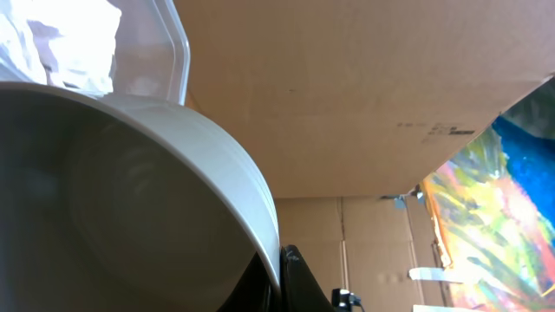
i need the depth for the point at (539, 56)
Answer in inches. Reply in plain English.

The point at (539, 56) has a depth from the camera of 21.6 inches.

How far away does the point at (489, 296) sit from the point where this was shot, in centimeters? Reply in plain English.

The camera is separated from the point at (489, 296) by 117.2 centimeters.

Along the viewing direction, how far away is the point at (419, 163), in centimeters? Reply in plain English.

Seen from the camera, the point at (419, 163) lies at a depth of 95.6 centimeters.

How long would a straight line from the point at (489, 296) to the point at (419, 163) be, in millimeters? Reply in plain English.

The distance of the point at (489, 296) from the point at (419, 163) is about 731 millimeters.

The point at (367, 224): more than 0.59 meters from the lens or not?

yes

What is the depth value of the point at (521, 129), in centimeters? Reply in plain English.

From where the picture was taken, the point at (521, 129) is about 153.9 centimeters away.

